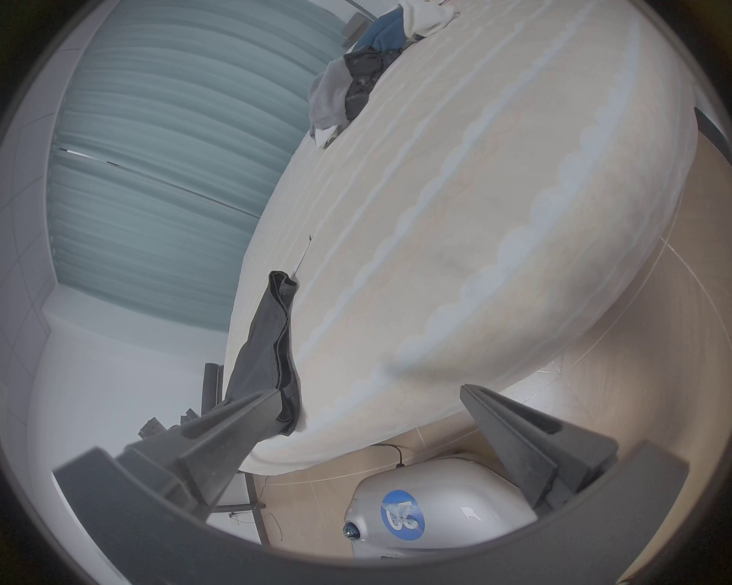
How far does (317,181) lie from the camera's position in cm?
36.3

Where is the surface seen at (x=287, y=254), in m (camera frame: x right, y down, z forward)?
(-0.154, -0.074, 0.369)

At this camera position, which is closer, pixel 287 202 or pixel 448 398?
pixel 448 398

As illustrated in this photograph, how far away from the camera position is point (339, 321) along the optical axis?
175 millimetres

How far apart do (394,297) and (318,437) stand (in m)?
0.19

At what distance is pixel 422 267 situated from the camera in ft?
0.40

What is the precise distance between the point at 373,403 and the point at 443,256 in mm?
119

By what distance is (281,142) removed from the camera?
1178mm

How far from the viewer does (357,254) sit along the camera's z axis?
0.18 meters

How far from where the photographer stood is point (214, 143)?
3.218 feet

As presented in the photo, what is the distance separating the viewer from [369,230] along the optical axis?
0.18 meters

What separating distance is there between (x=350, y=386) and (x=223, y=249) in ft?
6.42

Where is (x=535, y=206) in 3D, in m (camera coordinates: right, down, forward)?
(0.088, -0.045, 0.078)

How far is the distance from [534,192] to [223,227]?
1.95 metres

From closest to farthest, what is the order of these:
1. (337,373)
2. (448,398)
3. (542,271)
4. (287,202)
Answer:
1. (542,271)
2. (448,398)
3. (337,373)
4. (287,202)

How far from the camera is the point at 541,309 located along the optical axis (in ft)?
0.28

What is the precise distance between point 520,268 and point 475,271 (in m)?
0.02

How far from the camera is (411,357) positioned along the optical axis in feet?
0.40

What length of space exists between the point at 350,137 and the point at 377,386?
39.0cm

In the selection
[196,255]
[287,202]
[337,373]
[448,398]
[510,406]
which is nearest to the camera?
[510,406]

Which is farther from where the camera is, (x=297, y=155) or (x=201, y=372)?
(x=201, y=372)

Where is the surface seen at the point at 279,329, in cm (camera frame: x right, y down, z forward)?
(-11.3, 4.8, 24.6)

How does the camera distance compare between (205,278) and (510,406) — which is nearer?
(510,406)
